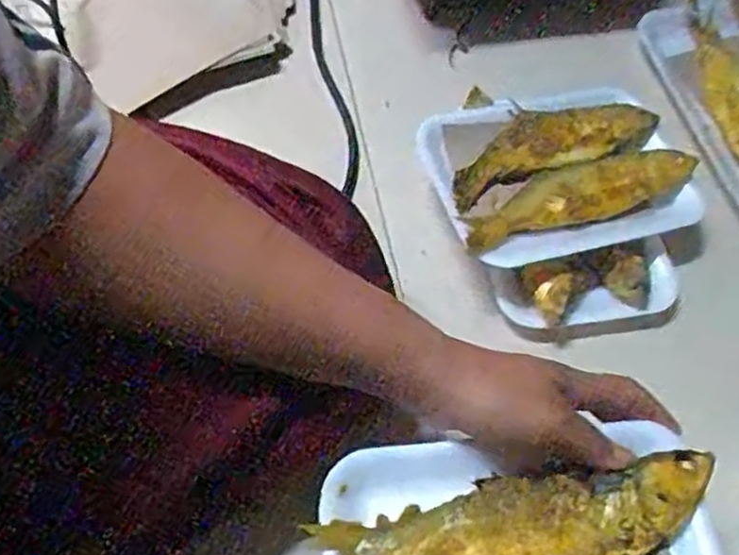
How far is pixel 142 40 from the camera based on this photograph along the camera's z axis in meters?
0.653

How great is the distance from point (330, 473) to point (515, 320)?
198 millimetres

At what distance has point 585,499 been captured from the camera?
349 millimetres

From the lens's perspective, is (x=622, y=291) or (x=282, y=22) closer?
(x=622, y=291)

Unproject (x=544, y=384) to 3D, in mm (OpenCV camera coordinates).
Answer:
(83, 51, 339)

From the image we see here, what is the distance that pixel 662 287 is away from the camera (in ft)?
1.612

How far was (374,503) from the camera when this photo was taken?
34.4 cm

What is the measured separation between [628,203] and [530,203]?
0.078m

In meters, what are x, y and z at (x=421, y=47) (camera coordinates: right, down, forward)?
(0.049, -0.219, 0.684)

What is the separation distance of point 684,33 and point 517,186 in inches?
11.54

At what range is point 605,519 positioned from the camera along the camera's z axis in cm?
34.2

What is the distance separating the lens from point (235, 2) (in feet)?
1.966

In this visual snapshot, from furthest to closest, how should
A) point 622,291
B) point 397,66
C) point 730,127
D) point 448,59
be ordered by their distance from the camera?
1. point 397,66
2. point 448,59
3. point 730,127
4. point 622,291

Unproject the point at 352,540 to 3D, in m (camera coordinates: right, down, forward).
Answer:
(-0.008, 0.122, 0.330)

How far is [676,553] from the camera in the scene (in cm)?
35.1

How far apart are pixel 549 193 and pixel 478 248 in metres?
0.072

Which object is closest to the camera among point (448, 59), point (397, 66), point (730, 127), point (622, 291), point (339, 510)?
point (339, 510)

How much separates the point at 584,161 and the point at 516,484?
0.250m

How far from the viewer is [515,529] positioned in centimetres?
33.8

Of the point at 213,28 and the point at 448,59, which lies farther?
the point at 448,59

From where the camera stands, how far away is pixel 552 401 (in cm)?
34.2

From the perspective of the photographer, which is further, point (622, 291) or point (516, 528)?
point (622, 291)
